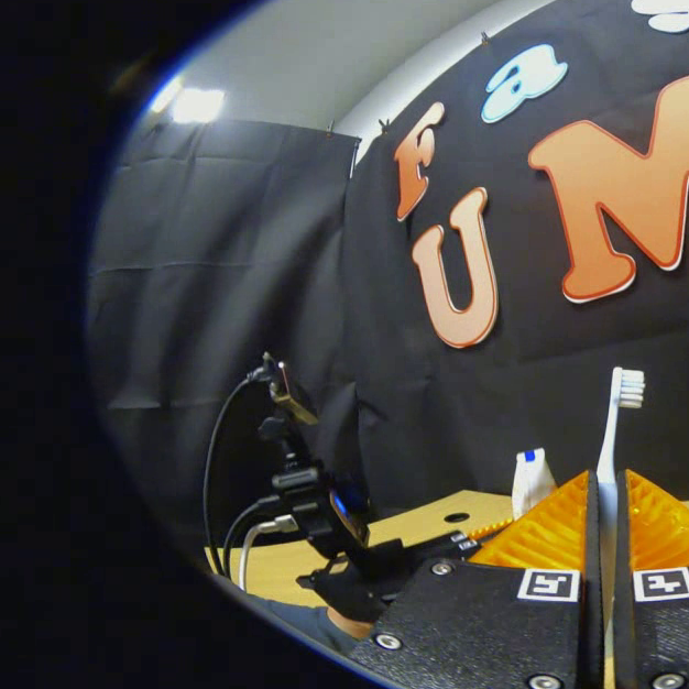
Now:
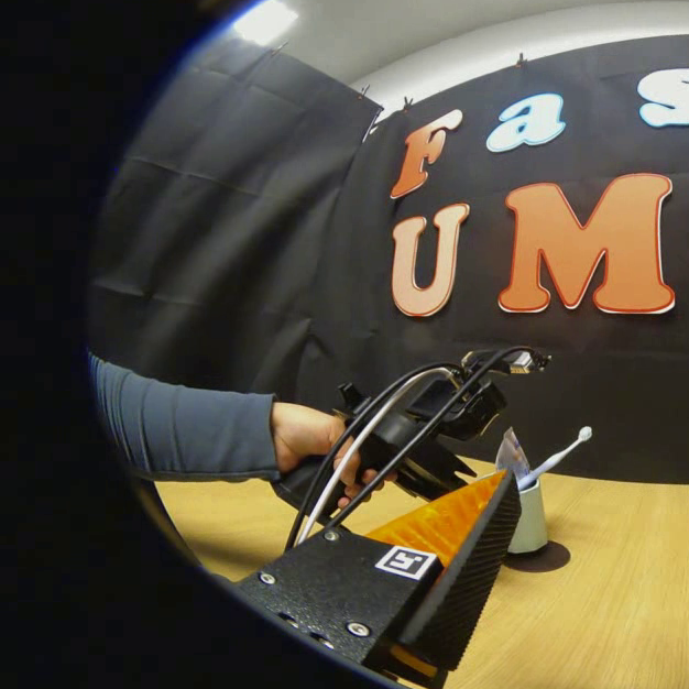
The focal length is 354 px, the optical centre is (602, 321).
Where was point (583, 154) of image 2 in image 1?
[606, 81]
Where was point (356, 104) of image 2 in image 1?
[327, 142]
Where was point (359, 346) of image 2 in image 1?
[416, 399]
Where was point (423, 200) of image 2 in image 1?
[433, 208]
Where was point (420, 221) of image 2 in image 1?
[436, 231]
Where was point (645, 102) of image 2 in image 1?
[650, 16]
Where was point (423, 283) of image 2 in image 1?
[462, 302]
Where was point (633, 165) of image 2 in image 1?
[676, 72]
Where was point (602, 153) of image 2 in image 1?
[629, 73]
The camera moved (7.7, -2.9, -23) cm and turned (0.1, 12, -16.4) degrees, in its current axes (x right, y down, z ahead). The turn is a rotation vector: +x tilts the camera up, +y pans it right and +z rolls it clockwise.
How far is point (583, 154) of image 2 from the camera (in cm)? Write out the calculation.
Same point in image 1: (606, 81)
Lens distortion: too large to triangulate
Depth ≈ 69.4 cm
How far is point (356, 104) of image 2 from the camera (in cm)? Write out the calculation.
Same point in image 1: (327, 142)
Lens distortion: too large to triangulate
Depth ≈ 85.1 cm
